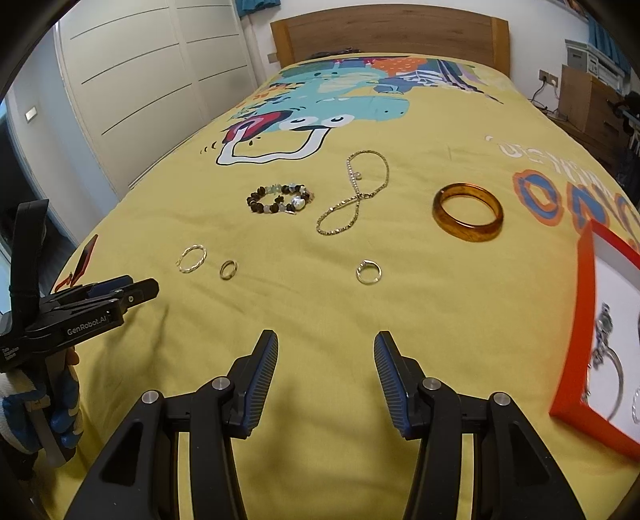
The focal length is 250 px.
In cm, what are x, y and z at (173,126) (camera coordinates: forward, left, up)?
(94.3, 80.1, 77.4)

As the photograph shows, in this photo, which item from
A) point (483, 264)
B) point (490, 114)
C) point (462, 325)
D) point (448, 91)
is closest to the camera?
point (462, 325)

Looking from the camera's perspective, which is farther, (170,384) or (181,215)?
(181,215)

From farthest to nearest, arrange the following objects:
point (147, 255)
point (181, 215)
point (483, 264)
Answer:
1. point (181, 215)
2. point (147, 255)
3. point (483, 264)

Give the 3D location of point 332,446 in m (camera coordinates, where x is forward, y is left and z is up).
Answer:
(0.122, -0.004, -0.103)

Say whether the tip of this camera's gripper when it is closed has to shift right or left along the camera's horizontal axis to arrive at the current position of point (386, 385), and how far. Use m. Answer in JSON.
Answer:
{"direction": "right", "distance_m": 0.023}

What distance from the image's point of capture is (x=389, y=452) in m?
0.113

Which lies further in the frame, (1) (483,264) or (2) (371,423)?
(1) (483,264)

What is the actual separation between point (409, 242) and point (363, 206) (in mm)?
66

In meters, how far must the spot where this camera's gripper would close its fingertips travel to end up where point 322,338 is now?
0.041

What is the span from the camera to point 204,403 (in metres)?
0.064

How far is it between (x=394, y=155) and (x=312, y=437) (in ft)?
1.056

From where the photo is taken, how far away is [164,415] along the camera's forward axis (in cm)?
5.9

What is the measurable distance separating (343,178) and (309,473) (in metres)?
0.290

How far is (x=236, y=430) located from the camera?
0.061 metres

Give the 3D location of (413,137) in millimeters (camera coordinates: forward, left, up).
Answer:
(329, -137, 215)

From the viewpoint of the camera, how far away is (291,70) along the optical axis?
1044 millimetres

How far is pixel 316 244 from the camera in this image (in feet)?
0.729

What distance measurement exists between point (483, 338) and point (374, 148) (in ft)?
0.932

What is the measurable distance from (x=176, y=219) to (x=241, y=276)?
0.194 m

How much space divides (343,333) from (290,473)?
10.4cm

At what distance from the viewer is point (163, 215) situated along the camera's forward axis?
13.41 inches

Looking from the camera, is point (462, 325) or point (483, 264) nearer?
point (462, 325)

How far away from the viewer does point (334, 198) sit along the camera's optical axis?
25.9 centimetres

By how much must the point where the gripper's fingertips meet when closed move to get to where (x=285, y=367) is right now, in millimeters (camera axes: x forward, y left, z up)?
(30, 29, -28)

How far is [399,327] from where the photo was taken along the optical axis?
16.1 cm

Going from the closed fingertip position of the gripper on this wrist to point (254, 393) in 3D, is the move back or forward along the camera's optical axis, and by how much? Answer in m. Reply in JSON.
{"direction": "back", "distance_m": 0.053}
